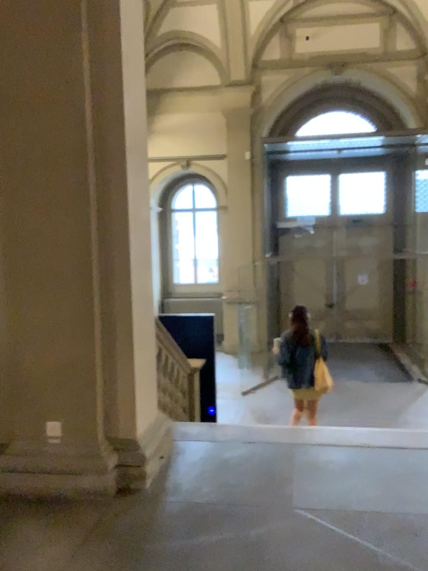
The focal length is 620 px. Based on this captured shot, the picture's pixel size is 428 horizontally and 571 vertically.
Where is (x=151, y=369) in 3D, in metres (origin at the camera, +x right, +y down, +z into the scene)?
(-0.40, 0.53, 3.89)

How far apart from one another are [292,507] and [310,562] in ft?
1.88

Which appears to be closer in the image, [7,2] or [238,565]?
[238,565]

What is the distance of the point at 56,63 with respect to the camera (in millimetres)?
3453

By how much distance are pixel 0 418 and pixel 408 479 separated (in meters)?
2.51

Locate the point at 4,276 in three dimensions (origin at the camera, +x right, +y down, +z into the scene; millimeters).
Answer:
(-1257, -51, 3679)

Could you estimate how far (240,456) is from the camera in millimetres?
4166

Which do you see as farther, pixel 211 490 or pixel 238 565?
pixel 211 490

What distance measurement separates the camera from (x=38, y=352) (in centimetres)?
362

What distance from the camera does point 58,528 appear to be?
125 inches

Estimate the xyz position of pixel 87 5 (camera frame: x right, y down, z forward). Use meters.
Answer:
(-0.70, -1.56, 3.44)

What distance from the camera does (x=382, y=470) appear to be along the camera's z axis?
389 cm

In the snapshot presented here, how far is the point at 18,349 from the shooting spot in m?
3.65

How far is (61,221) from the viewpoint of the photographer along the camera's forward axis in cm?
353

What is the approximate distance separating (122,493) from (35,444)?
592mm

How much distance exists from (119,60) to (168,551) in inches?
105

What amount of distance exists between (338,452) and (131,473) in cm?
146

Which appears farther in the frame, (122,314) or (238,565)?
(122,314)

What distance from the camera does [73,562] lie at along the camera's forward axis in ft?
9.26

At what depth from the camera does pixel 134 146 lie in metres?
3.63

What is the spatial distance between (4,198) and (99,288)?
2.57ft
